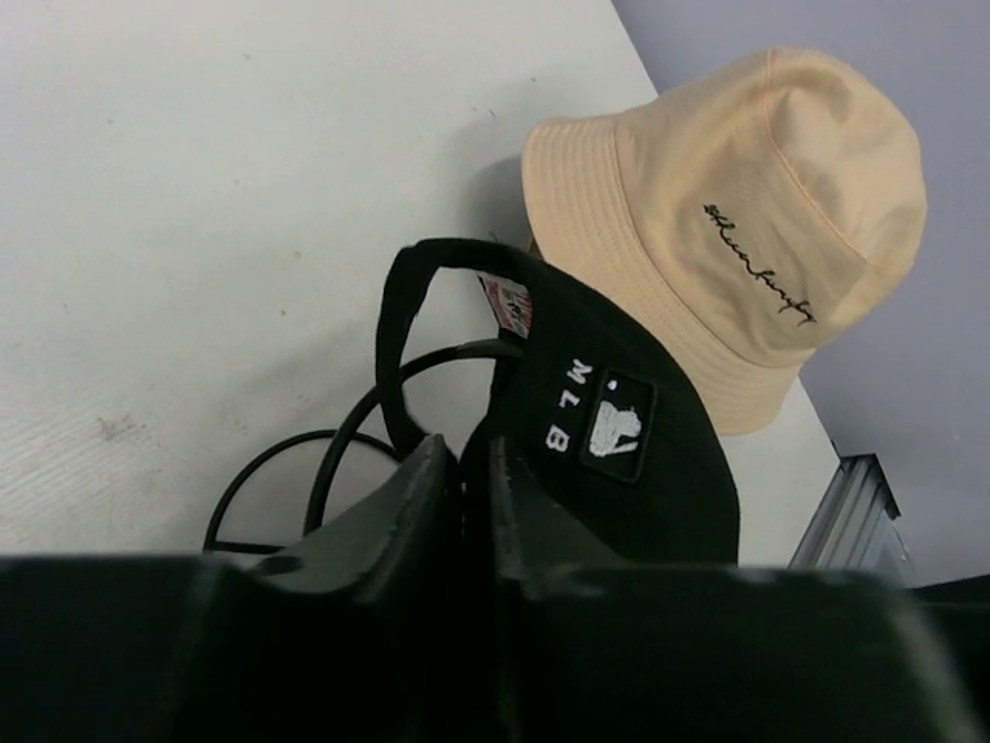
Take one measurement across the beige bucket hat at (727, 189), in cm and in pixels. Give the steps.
Actual size ≈ 17.9 cm
Endpoints: (644, 106), (857, 319)
Size in the image = √((857 − 644)² + (319 − 106)²) = 301 px
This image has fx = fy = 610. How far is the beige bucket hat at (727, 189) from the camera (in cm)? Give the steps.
Distance = focal length × actual size / size in the image = 610 × 17.9 / 301 = 36.3 cm
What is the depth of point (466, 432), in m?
0.419
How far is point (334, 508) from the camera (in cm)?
35.2
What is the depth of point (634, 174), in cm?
35.7
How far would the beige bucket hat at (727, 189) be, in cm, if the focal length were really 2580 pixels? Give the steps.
Distance = focal length × actual size / size in the image = 2580 × 17.9 / 301 = 153.4 cm
